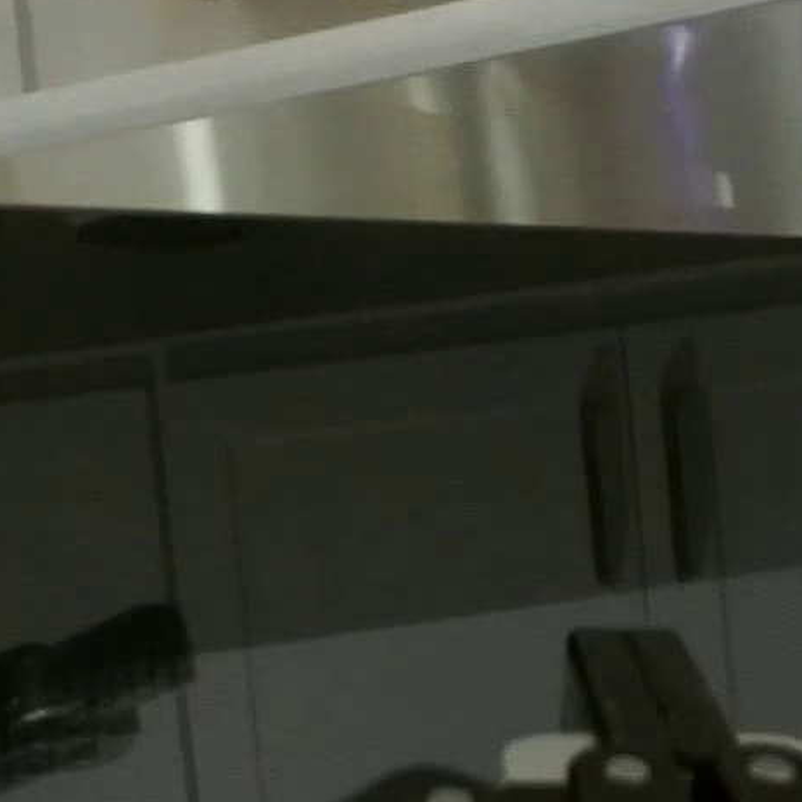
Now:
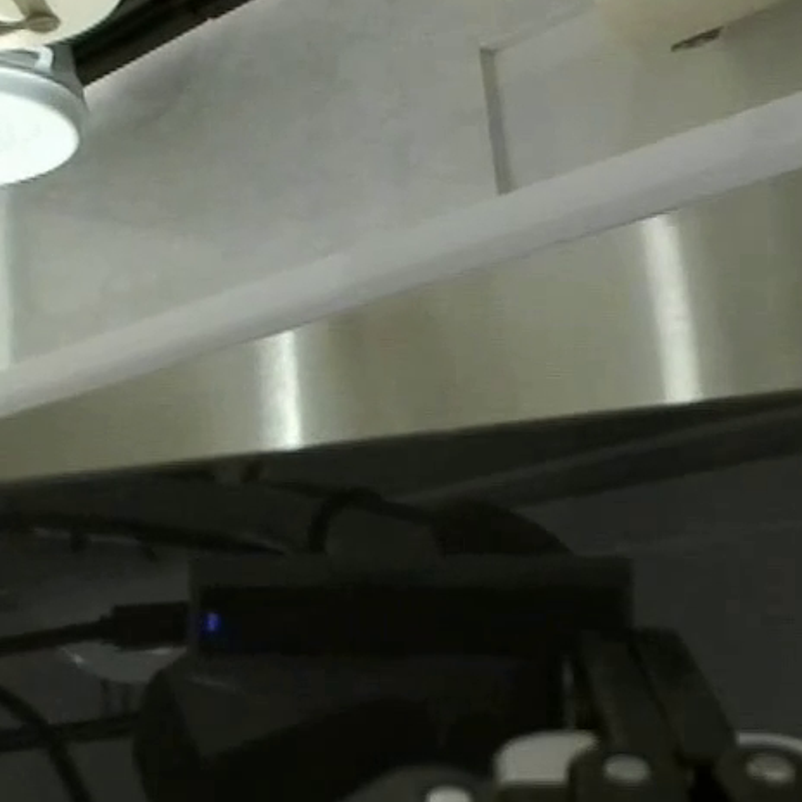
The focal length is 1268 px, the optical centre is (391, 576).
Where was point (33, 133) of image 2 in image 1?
out of view
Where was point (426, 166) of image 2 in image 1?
out of view
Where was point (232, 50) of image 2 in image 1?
out of view
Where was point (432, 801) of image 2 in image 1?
on the gripper
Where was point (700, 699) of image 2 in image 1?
on the gripper
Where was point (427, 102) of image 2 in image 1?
out of view
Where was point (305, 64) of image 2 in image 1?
out of view
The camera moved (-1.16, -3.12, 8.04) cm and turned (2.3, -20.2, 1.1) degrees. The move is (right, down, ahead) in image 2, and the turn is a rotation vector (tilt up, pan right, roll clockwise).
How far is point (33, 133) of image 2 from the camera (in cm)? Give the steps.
Match in image 1: out of view, so can't triangulate
Depth by eye: about 109.5 cm
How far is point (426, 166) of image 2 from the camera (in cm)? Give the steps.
Match in image 1: out of view, so can't triangulate
Depth by eye: about 114.8 cm
